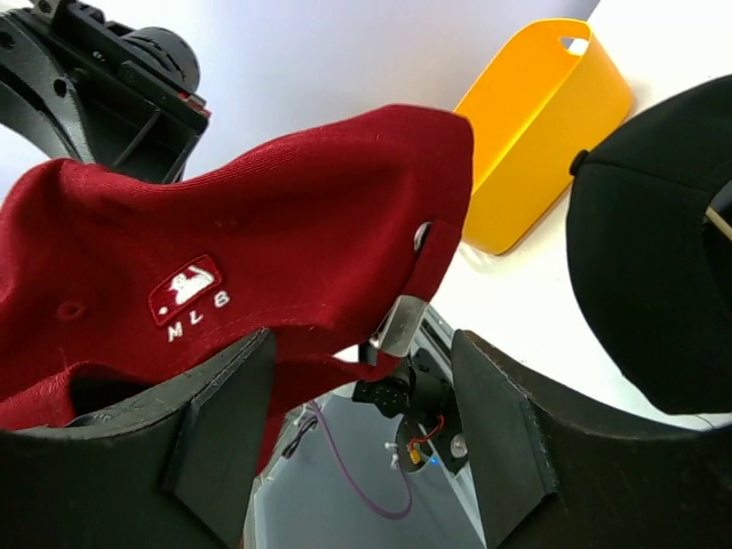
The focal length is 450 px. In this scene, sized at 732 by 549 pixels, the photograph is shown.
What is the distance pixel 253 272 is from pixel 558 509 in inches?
4.90

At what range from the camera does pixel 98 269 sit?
0.17 meters

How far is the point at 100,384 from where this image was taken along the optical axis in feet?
0.47

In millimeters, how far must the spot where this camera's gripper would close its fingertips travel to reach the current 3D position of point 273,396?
38

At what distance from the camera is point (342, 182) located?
0.15 meters

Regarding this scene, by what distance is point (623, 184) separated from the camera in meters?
0.22

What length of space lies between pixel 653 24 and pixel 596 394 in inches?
19.94

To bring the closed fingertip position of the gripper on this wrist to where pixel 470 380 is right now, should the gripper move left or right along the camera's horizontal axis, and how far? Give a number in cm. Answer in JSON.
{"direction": "right", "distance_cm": 3.1}

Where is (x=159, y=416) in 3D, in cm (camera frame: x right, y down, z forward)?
(-3.4, 2.4, 7.4)

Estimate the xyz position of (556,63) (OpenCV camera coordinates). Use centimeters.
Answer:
(28.8, -31.3, 66.7)

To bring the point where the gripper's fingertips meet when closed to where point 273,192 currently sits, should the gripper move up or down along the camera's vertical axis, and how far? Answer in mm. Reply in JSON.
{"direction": "up", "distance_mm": 46}

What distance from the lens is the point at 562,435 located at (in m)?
0.06

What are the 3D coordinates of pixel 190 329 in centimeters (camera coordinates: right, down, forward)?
(-6.2, 2.0, 16.1)

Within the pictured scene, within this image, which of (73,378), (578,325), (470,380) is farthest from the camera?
(578,325)

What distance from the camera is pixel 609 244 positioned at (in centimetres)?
22.8

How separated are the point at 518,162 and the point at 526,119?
218mm

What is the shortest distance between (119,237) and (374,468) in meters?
0.61

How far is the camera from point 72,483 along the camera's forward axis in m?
0.05

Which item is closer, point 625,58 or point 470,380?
point 470,380

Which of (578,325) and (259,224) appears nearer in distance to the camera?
(259,224)

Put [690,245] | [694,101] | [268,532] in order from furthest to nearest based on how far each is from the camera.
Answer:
1. [268,532]
2. [694,101]
3. [690,245]

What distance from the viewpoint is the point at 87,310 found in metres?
0.16

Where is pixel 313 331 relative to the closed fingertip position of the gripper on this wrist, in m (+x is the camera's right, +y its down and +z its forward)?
(-0.014, 0.001, 0.002)

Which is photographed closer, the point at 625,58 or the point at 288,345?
the point at 288,345

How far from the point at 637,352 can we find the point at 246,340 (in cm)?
20.3

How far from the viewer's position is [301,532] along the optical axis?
2.498ft

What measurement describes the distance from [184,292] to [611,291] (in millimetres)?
205
